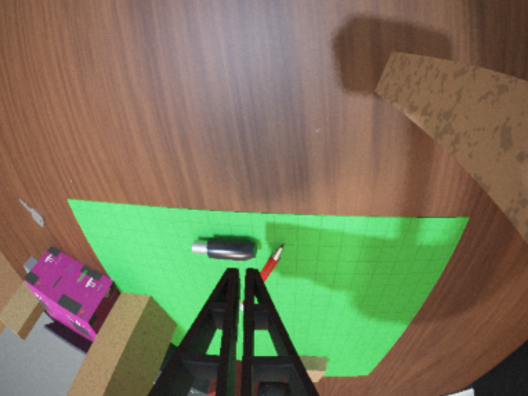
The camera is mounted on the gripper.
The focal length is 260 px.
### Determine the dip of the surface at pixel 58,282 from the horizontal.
Roughly 90 deg.

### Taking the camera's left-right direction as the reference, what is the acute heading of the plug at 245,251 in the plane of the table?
Roughly 6 deg.

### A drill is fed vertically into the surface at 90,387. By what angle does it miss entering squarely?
Roughly 90 deg.

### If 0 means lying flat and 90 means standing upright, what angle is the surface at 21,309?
Roughly 90 deg.

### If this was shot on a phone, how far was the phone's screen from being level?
Roughly 35 deg.

